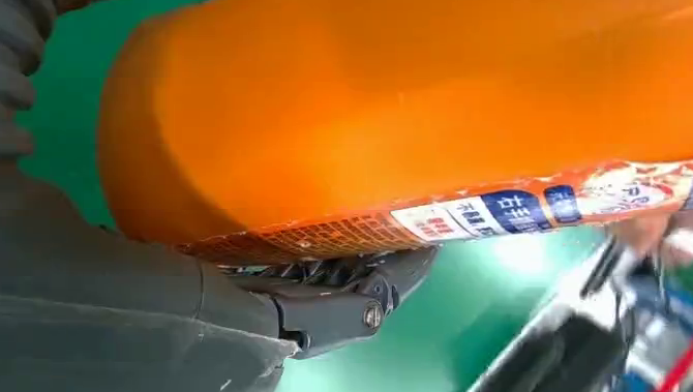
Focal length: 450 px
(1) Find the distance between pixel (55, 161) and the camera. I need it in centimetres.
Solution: 20.7 cm
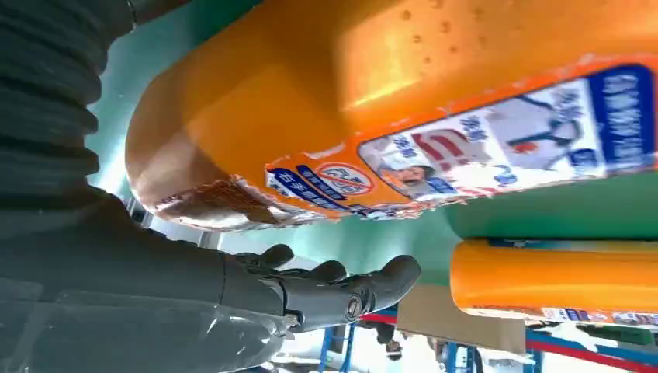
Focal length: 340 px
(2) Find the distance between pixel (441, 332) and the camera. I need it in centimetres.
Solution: 68.5 cm
